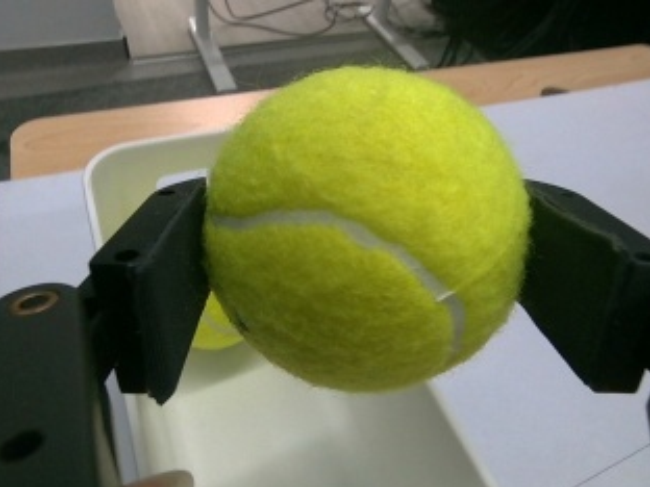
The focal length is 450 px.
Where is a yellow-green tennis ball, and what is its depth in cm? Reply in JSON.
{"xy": [369, 213], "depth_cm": 7.7}
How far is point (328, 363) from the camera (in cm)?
8.7
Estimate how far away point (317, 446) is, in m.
0.23
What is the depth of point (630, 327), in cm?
7.9
